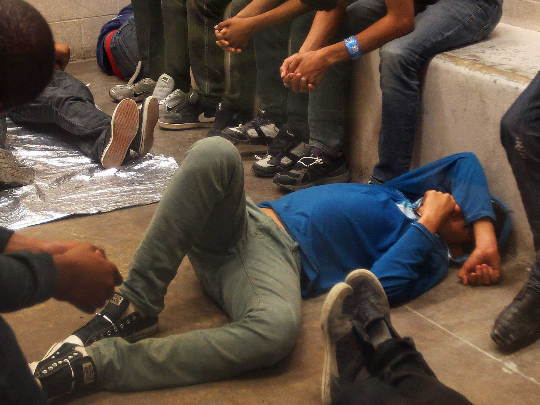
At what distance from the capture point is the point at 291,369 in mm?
1474

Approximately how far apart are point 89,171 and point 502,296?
4.36ft

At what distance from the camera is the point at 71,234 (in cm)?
214

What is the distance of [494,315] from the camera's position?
1.68 metres

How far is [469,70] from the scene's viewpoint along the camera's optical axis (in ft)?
6.96

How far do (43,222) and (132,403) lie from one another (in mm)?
1010

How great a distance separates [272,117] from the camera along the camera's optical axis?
2675 mm

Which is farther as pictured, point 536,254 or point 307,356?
point 536,254

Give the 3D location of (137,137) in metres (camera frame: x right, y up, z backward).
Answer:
(-0.41, 0.20, -2.61)

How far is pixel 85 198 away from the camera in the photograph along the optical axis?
237cm

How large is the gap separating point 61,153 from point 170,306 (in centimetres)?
110

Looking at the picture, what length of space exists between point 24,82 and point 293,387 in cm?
69

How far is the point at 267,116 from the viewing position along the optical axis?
2.68m

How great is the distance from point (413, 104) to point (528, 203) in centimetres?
51

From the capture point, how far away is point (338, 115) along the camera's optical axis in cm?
247

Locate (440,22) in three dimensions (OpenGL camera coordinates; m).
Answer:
(0.46, 0.49, -2.26)

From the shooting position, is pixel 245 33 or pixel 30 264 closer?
pixel 30 264

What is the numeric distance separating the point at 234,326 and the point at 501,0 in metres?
1.38

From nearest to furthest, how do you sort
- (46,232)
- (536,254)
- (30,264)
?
(30,264), (536,254), (46,232)

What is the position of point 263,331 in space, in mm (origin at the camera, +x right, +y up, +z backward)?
(-11, -230, -1521)

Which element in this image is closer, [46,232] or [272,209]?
[272,209]

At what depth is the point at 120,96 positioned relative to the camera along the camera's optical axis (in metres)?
2.75

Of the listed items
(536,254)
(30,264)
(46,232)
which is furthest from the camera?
(46,232)
